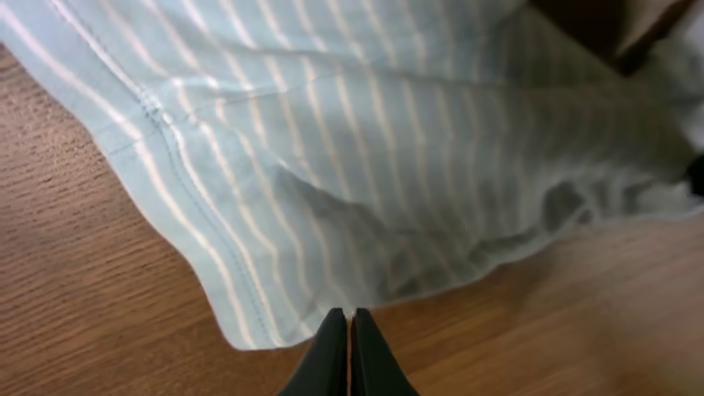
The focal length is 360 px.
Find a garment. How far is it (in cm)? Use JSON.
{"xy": [385, 144], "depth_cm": 13.5}
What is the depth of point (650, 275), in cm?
19.6
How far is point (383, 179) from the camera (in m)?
0.140
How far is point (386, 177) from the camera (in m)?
0.140
